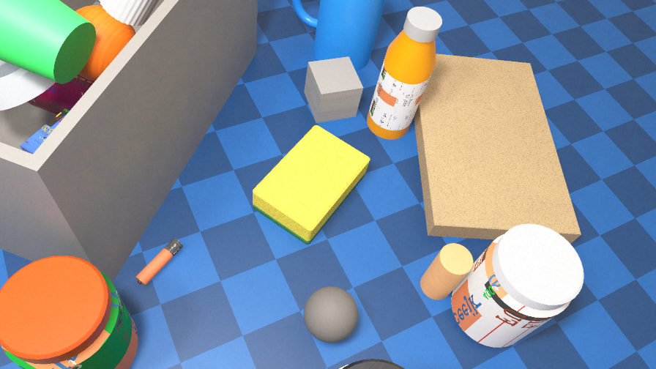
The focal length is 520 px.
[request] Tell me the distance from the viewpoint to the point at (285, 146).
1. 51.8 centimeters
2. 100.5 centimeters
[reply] 1. 51.8 centimeters
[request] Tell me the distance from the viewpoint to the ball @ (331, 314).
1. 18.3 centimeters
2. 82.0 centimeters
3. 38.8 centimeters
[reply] 3. 38.8 centimeters
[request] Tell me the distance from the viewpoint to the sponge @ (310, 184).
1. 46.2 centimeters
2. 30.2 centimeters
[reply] 1. 46.2 centimeters
